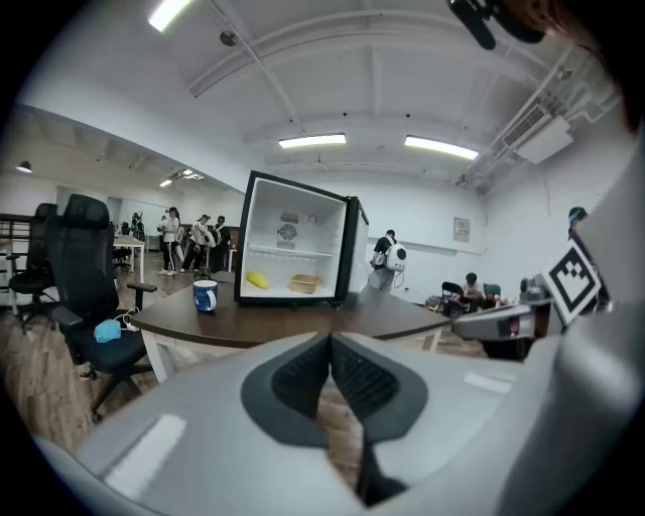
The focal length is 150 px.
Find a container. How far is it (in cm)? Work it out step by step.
Location: (303, 284)
Endpoints: (290, 283), (317, 285)
Apparent span = sqrt((317 - 290)^2 + (285 - 283)^2) = 27 px
Real span ≈ 11.3 cm
Distance = focal length * real span / apparent span = 150 * 11.3 / 27 = 62.8 cm
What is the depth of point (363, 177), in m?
3.60
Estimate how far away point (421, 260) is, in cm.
327.6
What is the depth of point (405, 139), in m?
1.89
